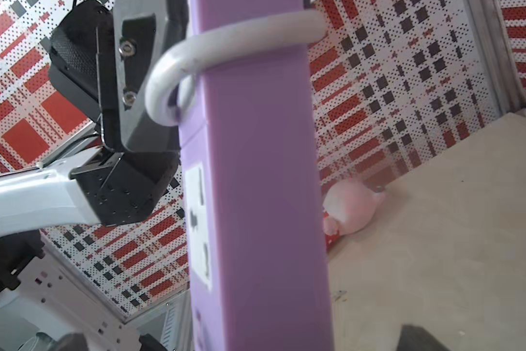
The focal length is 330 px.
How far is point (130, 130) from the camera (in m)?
0.15
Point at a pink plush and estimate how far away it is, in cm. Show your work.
Location: (351, 203)
Endpoints: (337, 234), (362, 182)
Apparent size = sqrt((362 - 337)^2 + (234 - 182)^2) = 58 px
Physical size: about 10.2 cm
Depth = focal length * physical size / apparent size = 330 * 10.2 / 58 = 58.0 cm
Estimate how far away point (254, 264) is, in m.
0.08
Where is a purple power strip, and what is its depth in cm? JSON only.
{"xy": [257, 255], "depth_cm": 8.3}
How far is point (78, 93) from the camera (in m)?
0.26
